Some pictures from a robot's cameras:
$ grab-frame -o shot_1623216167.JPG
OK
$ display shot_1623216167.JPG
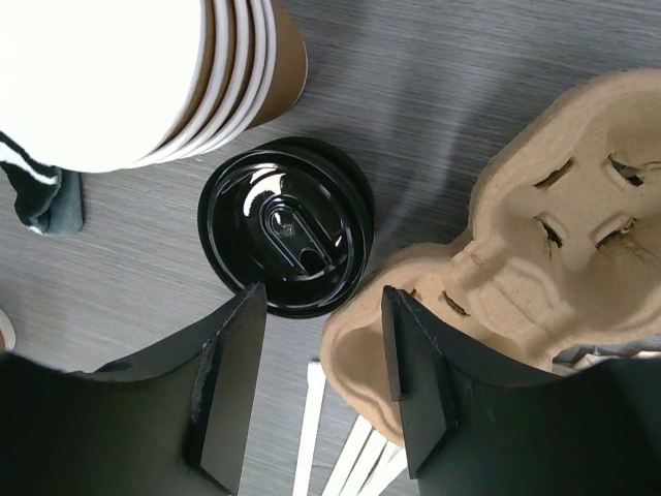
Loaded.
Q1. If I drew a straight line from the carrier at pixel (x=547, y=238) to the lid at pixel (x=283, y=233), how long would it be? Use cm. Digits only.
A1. 14.0

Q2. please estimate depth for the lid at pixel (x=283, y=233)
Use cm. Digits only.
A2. 21.7

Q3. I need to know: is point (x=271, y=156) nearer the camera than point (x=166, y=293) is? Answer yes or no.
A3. Yes

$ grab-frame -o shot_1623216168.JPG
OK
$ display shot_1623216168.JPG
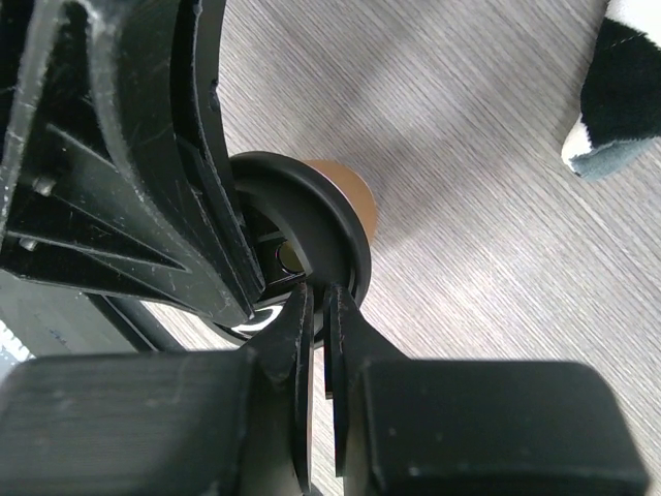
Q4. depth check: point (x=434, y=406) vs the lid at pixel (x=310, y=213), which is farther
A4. lid at pixel (x=310, y=213)

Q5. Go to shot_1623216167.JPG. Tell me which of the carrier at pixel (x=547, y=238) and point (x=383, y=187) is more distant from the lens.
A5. point (x=383, y=187)

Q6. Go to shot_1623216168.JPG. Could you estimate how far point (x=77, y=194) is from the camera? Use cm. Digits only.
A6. 10.8

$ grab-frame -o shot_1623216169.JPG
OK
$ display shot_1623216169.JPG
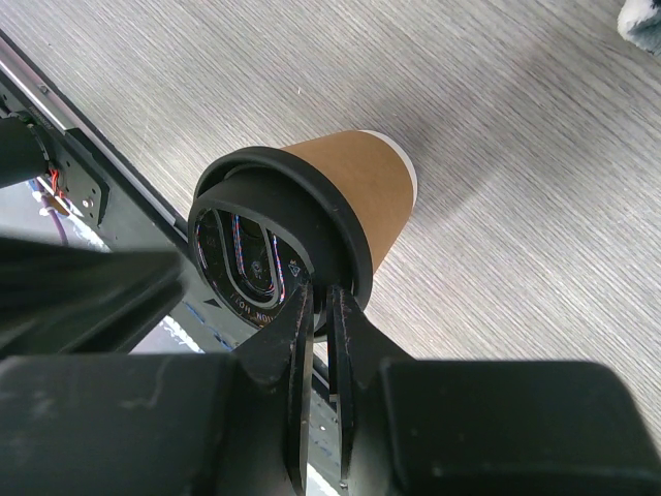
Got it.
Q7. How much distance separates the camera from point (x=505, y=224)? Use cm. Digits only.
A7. 20.4

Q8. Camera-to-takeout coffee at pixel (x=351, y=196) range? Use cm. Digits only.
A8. 14.9

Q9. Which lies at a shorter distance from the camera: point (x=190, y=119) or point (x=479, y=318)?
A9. point (x=479, y=318)

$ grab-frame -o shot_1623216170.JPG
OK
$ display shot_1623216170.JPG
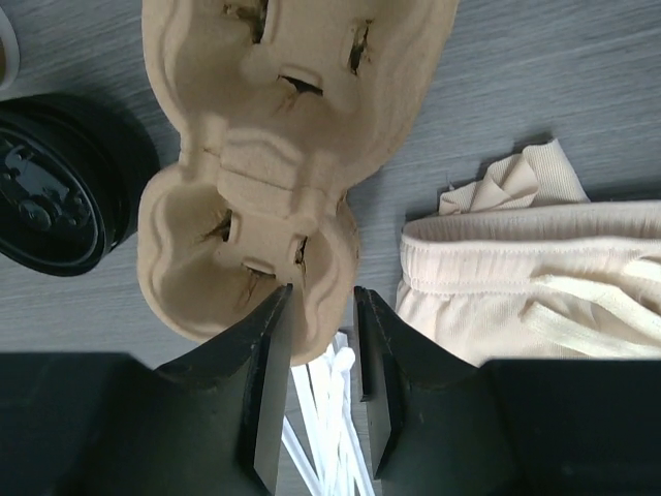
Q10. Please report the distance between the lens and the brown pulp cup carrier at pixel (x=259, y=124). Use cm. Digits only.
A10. 16.2

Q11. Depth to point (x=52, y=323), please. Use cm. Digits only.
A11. 33.9

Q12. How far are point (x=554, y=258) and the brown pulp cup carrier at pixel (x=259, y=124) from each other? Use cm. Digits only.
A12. 15.1

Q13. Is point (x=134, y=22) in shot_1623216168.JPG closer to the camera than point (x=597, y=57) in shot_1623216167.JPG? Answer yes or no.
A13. Yes

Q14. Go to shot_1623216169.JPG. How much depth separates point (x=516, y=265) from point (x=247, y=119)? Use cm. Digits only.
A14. 5.4

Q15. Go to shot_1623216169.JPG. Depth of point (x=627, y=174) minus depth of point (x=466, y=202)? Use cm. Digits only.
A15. -4.3

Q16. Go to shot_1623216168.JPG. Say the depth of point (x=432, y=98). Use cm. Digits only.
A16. 21.7

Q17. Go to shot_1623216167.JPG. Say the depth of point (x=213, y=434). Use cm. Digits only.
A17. 8.4

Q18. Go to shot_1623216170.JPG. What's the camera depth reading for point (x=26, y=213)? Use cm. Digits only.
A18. 22.2

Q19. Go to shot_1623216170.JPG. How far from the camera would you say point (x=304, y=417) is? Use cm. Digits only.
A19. 32.8

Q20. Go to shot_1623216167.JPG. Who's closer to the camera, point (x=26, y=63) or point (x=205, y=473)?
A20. point (x=205, y=473)

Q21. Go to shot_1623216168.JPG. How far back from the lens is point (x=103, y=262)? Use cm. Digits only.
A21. 13.2

